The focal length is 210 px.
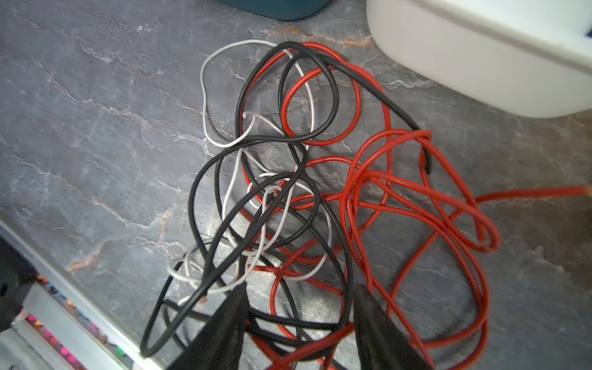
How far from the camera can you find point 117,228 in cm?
16.6

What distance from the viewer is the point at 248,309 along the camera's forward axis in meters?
0.098

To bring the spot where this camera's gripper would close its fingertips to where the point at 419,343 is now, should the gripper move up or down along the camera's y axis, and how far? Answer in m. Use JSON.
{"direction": "down", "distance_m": 0.039}

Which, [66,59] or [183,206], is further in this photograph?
[66,59]

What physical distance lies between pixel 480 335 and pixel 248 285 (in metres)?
0.147

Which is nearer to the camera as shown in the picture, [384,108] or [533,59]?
[533,59]

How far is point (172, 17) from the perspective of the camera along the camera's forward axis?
172 mm

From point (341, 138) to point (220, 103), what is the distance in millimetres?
95

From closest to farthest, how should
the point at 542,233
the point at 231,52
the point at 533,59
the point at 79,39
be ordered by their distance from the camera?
the point at 533,59 → the point at 542,233 → the point at 231,52 → the point at 79,39

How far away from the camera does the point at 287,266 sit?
13.3 centimetres

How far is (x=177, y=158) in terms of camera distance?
0.162 metres

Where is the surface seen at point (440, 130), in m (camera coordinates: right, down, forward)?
(0.092, -0.029, 0.135)

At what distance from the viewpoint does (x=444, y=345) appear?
0.124 metres

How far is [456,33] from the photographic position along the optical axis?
3.48 inches

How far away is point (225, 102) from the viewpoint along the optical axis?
15.9 cm

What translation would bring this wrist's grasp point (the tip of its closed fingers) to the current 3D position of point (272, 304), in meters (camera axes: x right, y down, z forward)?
(-0.016, 0.026, 0.040)

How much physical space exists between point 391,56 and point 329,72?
47 millimetres

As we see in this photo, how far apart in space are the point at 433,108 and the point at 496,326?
0.130m

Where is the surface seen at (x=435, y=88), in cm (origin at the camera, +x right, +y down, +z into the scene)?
(9.0, -5.5, 13.7)

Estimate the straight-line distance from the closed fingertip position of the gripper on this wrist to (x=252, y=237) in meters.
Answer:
0.037

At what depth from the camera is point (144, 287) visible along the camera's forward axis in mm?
159

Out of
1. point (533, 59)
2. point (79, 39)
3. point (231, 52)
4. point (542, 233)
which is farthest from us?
point (79, 39)

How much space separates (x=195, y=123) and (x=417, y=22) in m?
0.153

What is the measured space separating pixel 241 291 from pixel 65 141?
0.706 ft

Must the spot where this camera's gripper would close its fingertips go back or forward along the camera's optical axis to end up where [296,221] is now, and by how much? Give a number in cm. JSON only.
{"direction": "forward", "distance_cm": 5.0}

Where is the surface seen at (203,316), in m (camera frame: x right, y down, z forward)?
(-0.057, 0.077, 0.123)

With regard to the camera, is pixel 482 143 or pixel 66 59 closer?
pixel 482 143
